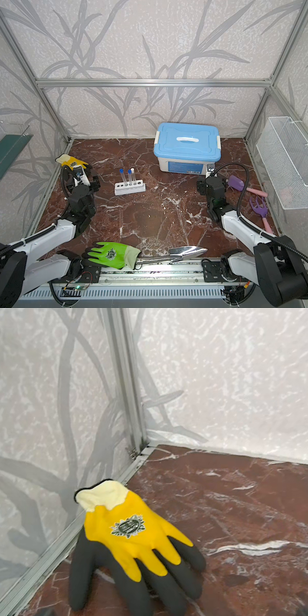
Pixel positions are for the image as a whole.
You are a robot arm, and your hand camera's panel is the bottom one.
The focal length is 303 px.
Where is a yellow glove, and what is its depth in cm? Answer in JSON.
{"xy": [133, 539], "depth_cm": 35.5}
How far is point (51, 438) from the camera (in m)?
0.450
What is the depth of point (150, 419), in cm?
62.1
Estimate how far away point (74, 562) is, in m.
0.349
